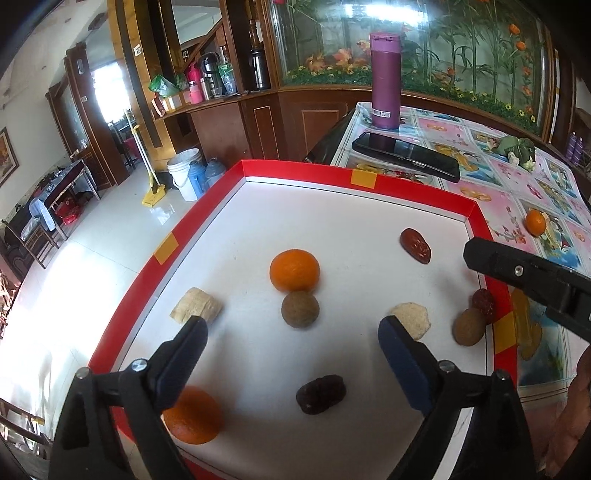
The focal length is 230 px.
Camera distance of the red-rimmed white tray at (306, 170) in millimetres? 222
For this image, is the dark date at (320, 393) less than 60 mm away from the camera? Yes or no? no
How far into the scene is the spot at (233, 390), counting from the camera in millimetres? 112
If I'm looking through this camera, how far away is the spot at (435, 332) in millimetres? 123
